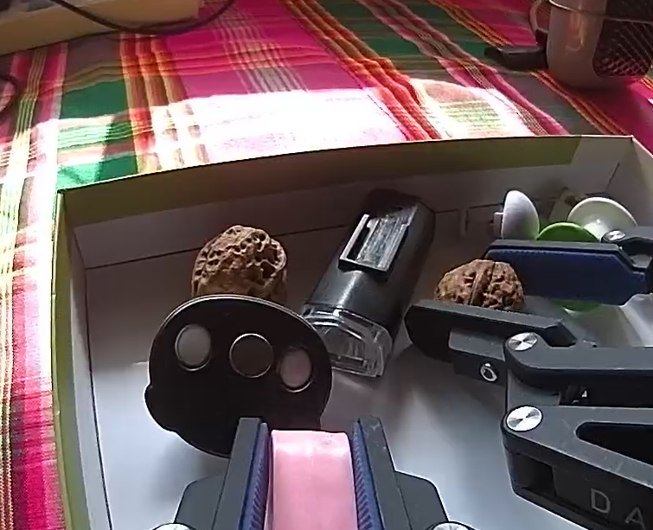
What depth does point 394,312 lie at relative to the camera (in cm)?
15.3

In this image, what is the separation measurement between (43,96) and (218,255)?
0.193 meters

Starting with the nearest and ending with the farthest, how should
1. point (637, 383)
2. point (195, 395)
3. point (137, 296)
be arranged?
point (637, 383) → point (195, 395) → point (137, 296)

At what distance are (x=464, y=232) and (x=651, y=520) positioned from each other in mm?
145

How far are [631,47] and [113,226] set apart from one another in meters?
0.360

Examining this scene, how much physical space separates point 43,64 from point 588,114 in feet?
1.160

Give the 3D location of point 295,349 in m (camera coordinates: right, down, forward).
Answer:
(-0.008, 0.022, 0.136)

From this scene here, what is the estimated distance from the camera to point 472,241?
0.201 meters

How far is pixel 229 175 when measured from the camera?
0.165m

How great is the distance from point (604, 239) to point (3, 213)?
0.723 feet

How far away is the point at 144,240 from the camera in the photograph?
17.0cm

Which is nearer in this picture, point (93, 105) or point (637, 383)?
point (637, 383)

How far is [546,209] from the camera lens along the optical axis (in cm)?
21.9

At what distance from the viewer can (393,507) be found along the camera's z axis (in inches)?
3.33

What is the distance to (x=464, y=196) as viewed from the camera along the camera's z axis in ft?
0.682

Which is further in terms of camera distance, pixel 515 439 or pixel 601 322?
pixel 601 322

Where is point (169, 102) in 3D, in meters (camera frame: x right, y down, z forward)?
(-0.079, -0.084, 0.254)

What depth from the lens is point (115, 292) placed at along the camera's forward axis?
164mm

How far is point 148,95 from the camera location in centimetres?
25.9

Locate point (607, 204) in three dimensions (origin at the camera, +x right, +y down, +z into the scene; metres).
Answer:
(0.109, -0.025, 0.185)

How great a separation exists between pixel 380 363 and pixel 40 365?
0.103 metres

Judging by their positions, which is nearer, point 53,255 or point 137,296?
point 53,255

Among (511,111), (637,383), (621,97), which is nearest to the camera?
(637,383)
